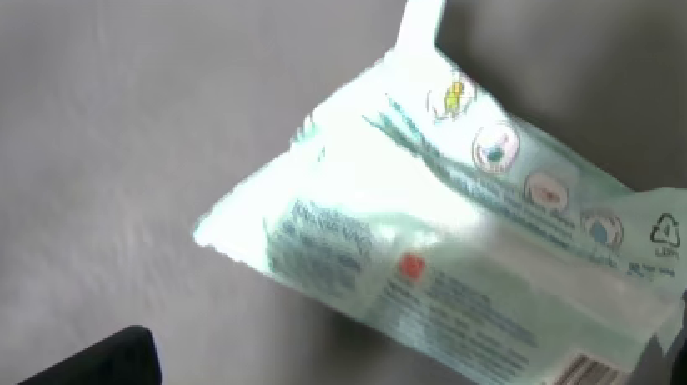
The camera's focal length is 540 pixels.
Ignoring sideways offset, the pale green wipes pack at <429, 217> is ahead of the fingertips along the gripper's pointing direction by 35 millimeters.
